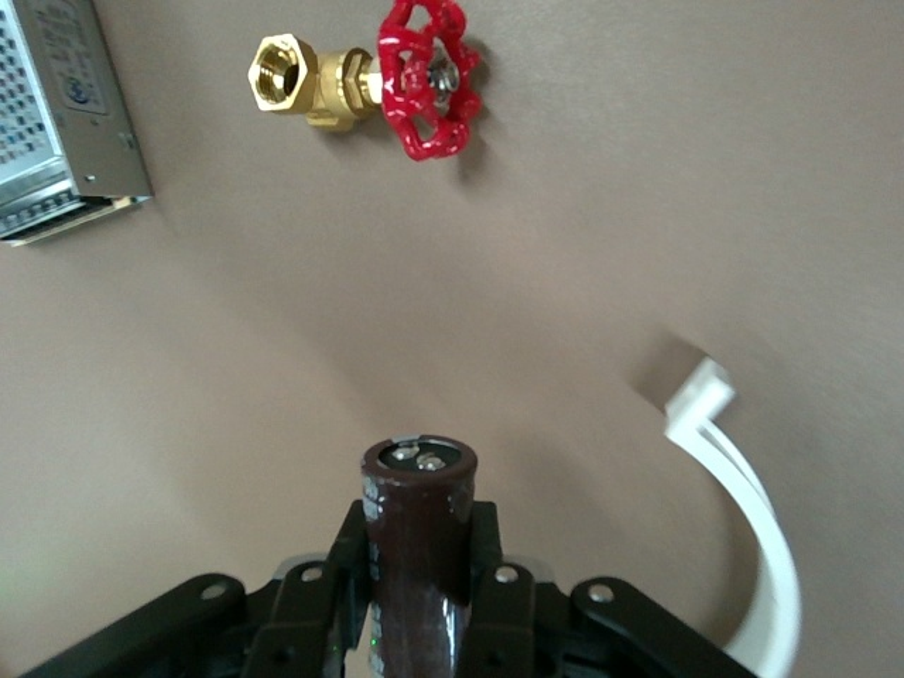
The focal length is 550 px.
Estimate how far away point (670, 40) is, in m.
0.177
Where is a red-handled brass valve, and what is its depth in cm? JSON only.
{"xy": [418, 78], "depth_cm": 16.1}
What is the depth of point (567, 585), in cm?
23.5
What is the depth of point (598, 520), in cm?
22.3
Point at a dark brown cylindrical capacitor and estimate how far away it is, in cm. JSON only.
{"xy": [418, 476], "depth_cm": 13.1}
